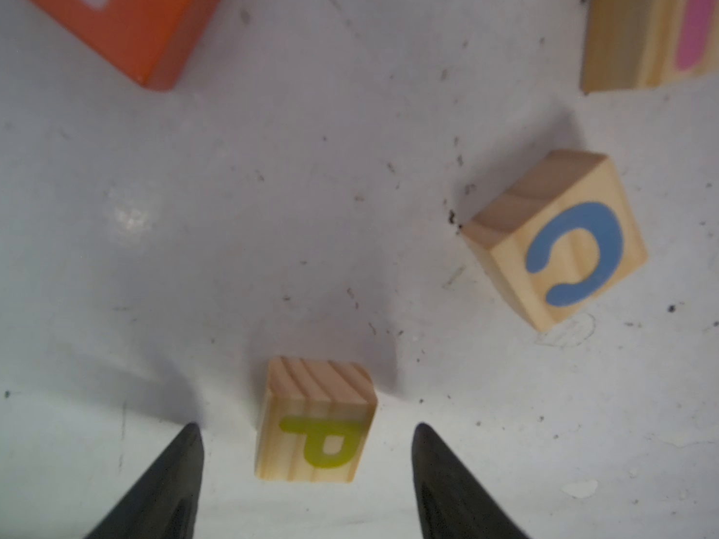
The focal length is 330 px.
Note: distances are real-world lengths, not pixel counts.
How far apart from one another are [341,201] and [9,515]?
0.15m

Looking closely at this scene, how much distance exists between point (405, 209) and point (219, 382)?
0.229ft

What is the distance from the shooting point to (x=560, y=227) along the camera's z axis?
7.9cm

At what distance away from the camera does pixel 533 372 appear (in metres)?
0.12

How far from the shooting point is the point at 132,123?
0.200 ft

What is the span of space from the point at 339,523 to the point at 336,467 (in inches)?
2.21

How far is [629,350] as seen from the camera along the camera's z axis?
0.12 meters

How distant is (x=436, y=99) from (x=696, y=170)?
0.248ft

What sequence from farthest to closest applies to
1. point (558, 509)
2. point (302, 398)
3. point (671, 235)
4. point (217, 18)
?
point (558, 509) → point (671, 235) → point (302, 398) → point (217, 18)

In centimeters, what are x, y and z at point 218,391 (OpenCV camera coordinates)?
(-4.3, 3.4, 9.4)

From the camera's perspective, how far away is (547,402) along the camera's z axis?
0.13m

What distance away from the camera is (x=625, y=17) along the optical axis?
6.9cm

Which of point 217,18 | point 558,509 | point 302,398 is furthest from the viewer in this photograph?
point 558,509

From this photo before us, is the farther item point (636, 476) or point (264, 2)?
point (636, 476)

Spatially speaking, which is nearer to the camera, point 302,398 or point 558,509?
point 302,398

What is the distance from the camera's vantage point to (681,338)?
0.419 ft

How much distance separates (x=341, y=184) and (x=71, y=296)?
0.236 ft

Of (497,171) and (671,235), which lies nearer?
(497,171)

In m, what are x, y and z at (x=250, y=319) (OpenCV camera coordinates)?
(-0.030, 0.013, 0.086)

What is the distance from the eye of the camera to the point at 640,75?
2.74 inches

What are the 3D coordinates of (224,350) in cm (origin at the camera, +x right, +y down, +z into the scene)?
(-3.9, 2.1, 8.8)

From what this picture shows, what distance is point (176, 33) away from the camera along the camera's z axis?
0.156 feet

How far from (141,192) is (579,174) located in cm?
9.5
